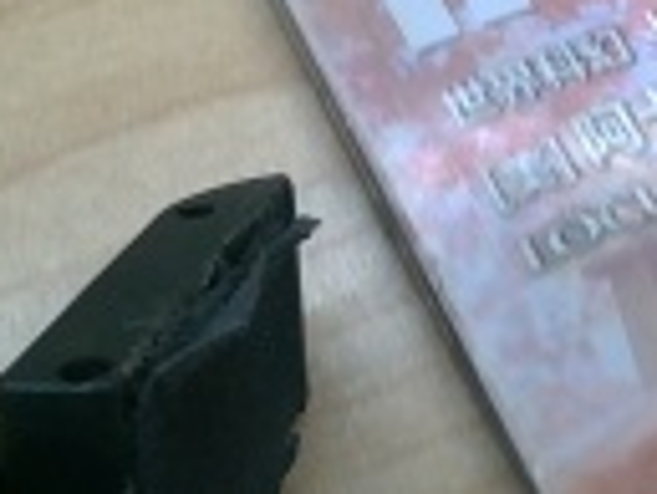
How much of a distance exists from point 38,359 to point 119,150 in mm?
52

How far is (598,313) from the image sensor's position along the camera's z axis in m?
0.103

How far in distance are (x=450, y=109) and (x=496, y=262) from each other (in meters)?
0.017

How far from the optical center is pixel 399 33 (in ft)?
0.380

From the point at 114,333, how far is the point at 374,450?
1.57 inches

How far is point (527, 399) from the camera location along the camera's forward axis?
10.1 centimetres

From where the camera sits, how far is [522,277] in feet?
0.345

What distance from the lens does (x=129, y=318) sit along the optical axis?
0.242ft

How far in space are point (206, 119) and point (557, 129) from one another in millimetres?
37

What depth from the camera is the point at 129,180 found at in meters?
0.118

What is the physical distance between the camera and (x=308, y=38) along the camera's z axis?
11.8cm

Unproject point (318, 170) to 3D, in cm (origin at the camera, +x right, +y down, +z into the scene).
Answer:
(-0.1, -0.8, 11.7)

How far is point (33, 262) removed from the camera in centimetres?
11.5

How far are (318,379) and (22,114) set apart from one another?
0.042 m

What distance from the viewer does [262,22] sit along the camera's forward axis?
125mm

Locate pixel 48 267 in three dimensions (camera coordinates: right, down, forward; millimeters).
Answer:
(-26, 2, 114)

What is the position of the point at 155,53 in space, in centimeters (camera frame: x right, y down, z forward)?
(-1.8, -2.1, 12.4)
